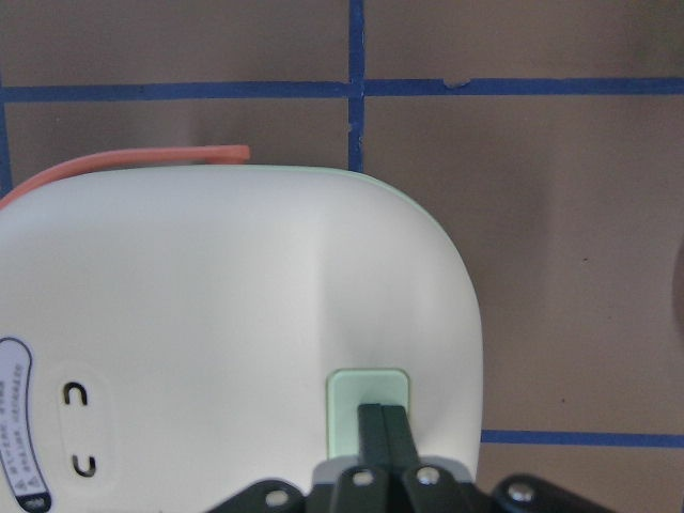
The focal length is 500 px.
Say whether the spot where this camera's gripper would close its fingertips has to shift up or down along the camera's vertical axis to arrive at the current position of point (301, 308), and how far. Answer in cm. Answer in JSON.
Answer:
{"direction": "up", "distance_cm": 4.1}

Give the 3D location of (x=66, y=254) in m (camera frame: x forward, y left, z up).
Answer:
(0.170, 0.095, 0.001)

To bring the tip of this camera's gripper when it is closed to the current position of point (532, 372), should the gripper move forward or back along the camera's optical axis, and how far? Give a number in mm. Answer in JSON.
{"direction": "forward", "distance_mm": 183}

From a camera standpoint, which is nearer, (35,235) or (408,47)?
(35,235)

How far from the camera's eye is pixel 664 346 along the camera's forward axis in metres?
0.334

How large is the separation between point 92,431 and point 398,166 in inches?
8.95

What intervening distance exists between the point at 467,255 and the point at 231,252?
0.203 metres

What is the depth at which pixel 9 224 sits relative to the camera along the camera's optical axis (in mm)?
174

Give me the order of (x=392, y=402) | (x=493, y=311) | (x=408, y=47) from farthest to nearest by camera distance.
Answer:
1. (x=493, y=311)
2. (x=408, y=47)
3. (x=392, y=402)

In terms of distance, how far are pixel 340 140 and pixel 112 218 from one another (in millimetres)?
180

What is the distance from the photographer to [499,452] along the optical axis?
35.5 centimetres

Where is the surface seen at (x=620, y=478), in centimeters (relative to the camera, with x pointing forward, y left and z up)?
(35.3, -19.7, -15.8)

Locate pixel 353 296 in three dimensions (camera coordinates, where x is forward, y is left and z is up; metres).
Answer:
(0.164, -0.003, -0.013)

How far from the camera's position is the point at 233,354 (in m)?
0.167

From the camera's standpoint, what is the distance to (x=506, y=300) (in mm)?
334

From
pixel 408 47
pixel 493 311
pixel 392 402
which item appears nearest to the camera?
pixel 392 402

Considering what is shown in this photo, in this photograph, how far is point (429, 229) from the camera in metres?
0.176

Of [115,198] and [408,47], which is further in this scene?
[408,47]

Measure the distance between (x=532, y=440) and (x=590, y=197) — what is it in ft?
0.571

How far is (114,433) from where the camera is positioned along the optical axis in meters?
0.172

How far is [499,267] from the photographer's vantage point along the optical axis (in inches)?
13.01

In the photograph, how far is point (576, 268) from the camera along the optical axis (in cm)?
32.7

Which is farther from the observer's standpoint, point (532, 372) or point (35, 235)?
point (532, 372)

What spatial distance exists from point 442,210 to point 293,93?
0.122 meters

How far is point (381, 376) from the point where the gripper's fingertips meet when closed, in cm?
1.9

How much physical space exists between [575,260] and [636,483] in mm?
172

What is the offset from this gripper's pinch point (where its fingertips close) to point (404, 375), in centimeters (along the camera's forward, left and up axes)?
(0.1, -0.8, 1.9)
